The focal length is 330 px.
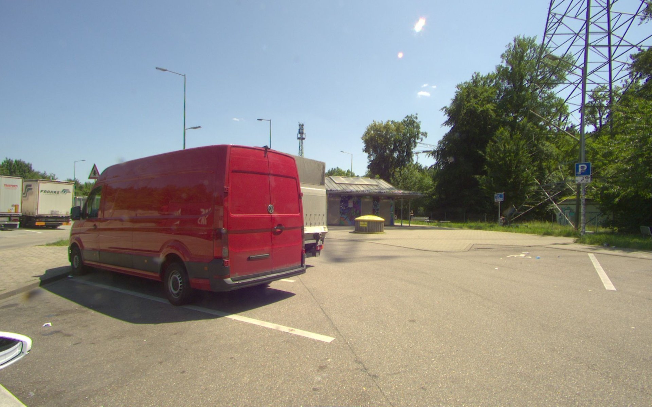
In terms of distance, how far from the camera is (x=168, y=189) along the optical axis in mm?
5729

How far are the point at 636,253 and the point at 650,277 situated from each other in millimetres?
5396

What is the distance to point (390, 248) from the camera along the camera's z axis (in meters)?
14.1

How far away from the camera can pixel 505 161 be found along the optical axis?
33247 millimetres

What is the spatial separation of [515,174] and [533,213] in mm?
25342

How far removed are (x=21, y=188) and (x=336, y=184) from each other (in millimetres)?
24539

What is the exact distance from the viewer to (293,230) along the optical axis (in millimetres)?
5988

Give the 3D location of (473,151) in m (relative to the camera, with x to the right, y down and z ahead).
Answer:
(22.09, -8.44, 50.15)

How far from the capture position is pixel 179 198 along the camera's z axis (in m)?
5.50

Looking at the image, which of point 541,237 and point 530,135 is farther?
point 530,135

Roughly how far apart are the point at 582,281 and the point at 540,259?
12.2 feet

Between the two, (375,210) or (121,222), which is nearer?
(121,222)

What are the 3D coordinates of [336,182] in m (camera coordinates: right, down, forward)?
(0.88, -2.36, 30.29)

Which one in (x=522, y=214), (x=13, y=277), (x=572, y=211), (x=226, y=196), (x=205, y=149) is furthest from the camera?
(x=522, y=214)

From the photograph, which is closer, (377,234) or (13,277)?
(13,277)

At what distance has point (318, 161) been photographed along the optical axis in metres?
9.39

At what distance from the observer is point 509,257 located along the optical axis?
36.9ft

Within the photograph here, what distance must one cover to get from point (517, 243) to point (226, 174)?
51.4ft

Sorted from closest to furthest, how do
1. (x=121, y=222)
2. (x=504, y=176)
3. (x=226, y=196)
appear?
(x=226, y=196), (x=121, y=222), (x=504, y=176)

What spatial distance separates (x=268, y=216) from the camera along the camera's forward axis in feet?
17.9

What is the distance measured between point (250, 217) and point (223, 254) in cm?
68

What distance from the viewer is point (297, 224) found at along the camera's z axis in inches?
241

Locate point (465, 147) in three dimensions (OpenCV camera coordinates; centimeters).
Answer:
(2039, -879, 4878)
